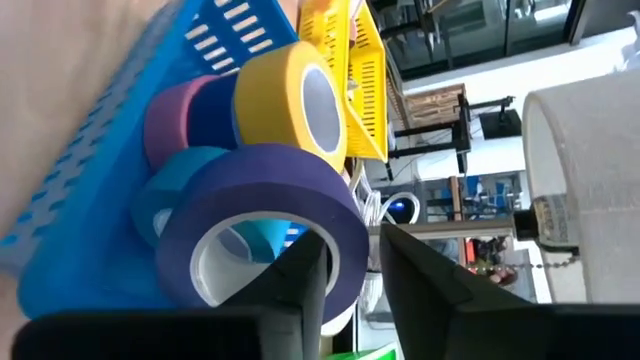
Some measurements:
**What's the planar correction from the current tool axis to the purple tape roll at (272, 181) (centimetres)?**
Lining up the fingers on the purple tape roll at (272, 181) means moving them 2.4 cm left and 2.5 cm up.

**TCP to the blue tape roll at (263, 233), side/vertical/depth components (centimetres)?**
The move that takes the tool tip to the blue tape roll at (263, 233), in its own frame, is 3.0 cm left, 0.3 cm up and 0.3 cm back.

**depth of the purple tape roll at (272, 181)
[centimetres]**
Along the camera's viewing axis, the purple tape roll at (272, 181) is 8.6 cm out.

